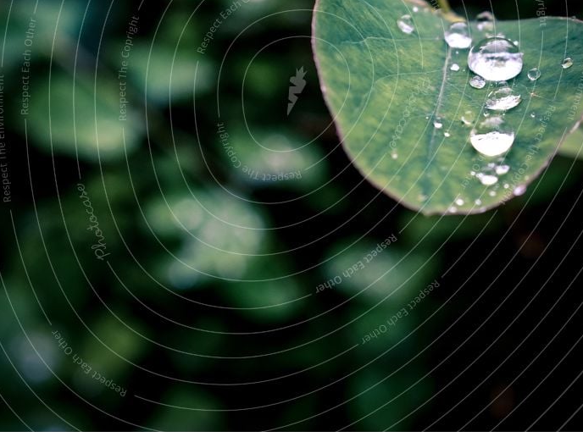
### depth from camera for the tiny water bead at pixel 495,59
approximately 0.086 m

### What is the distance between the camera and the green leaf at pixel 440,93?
approximately 0.083 m

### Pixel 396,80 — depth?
approximately 0.081 m

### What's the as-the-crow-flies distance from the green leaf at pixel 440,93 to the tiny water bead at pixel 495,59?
approximately 0.007 m

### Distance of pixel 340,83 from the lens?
approximately 0.074 m

